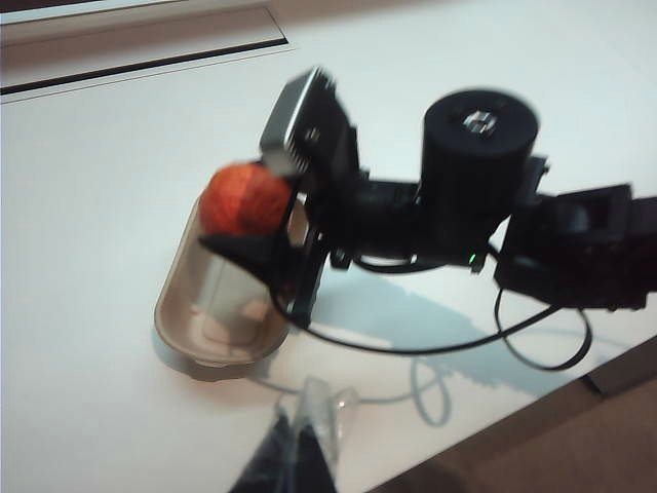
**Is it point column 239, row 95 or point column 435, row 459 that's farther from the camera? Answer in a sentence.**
I'd go with point column 239, row 95.

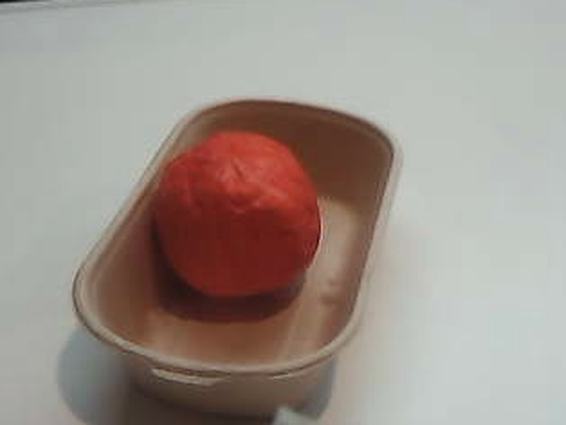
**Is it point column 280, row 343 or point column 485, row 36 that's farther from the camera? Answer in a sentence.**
I'd go with point column 485, row 36.

